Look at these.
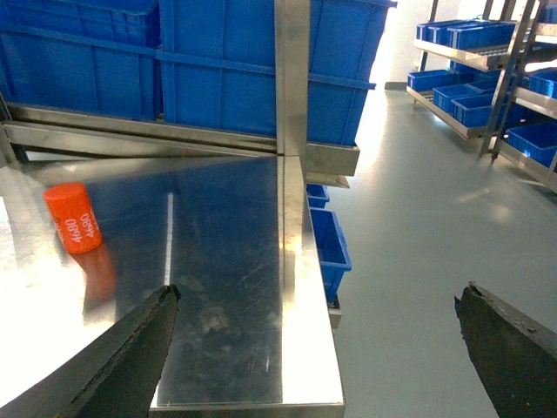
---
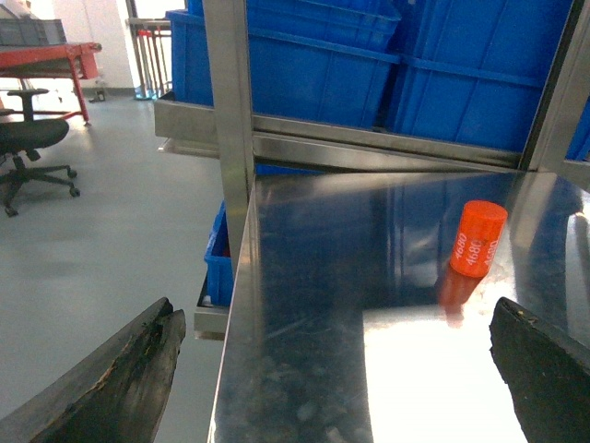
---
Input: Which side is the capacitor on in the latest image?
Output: Right.
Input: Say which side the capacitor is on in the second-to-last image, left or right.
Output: Left.
